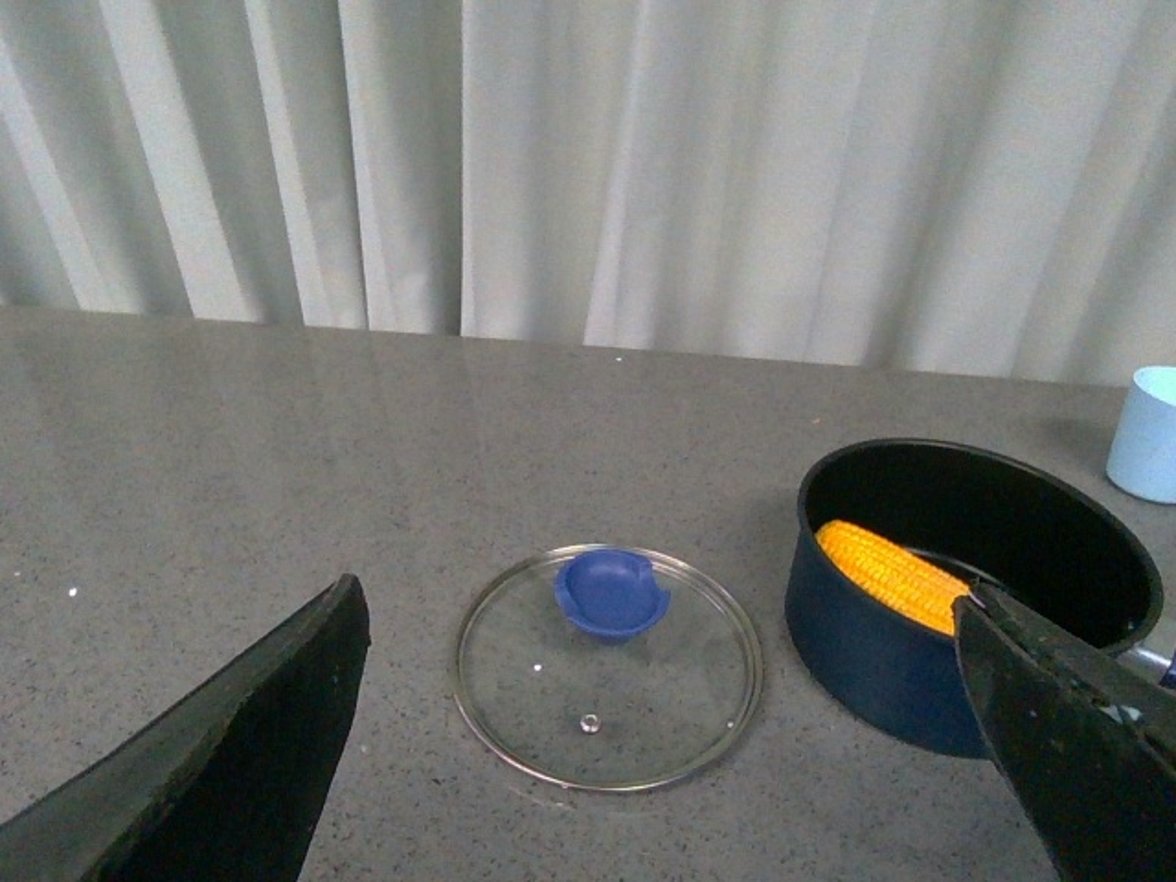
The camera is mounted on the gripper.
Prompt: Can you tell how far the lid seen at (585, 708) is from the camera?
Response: ~14.7 inches

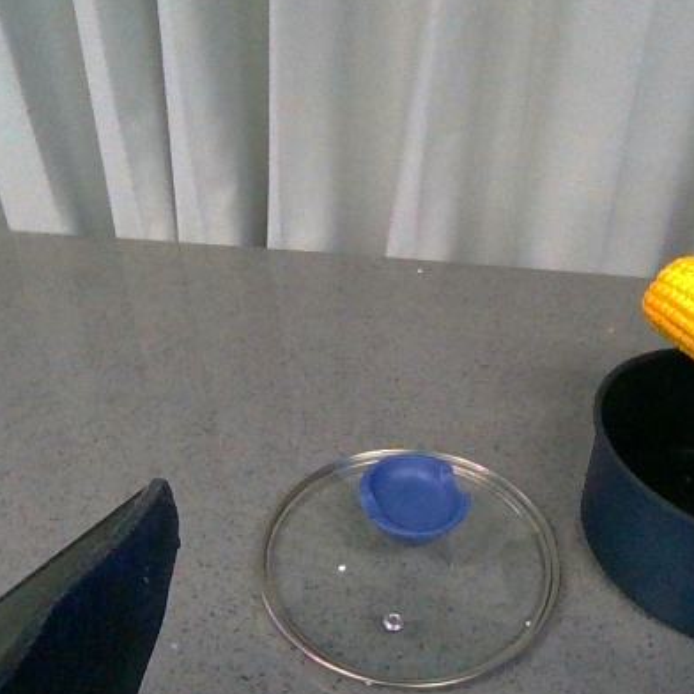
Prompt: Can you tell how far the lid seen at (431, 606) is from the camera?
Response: ~14.8 inches

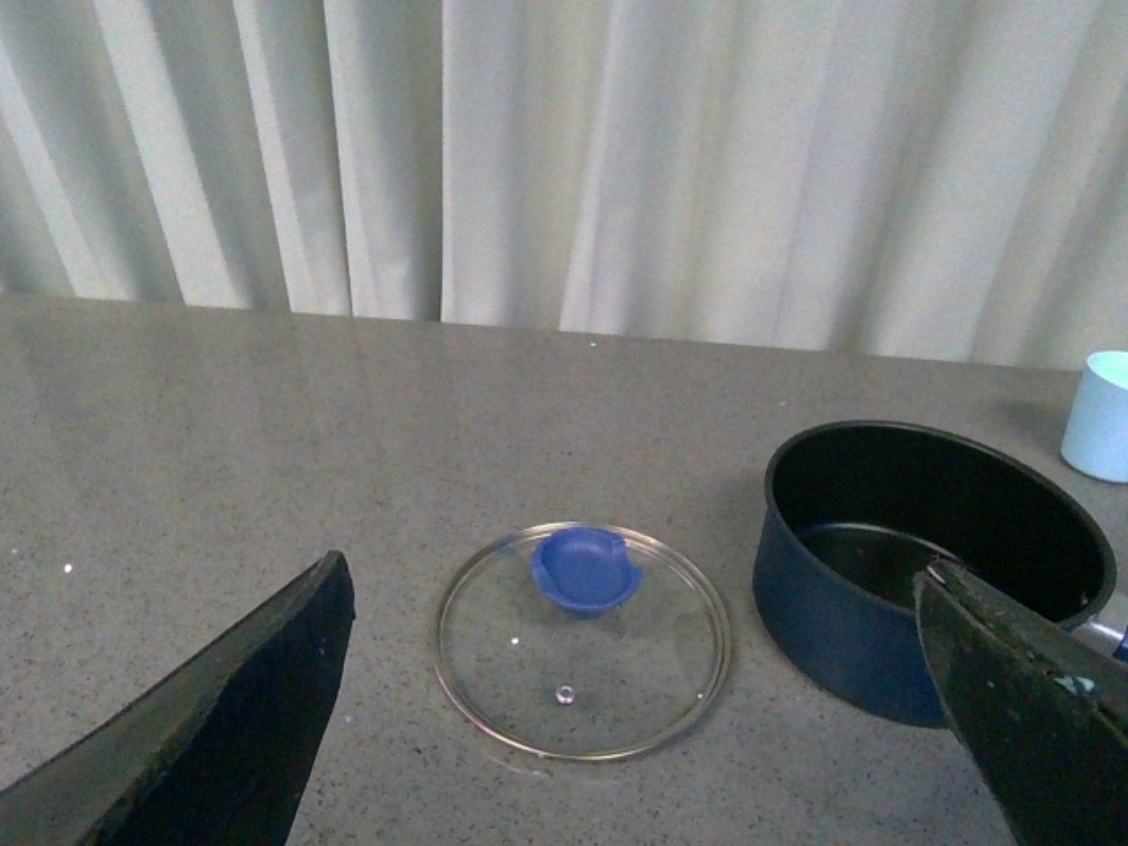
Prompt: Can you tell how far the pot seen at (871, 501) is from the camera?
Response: ~18.4 inches

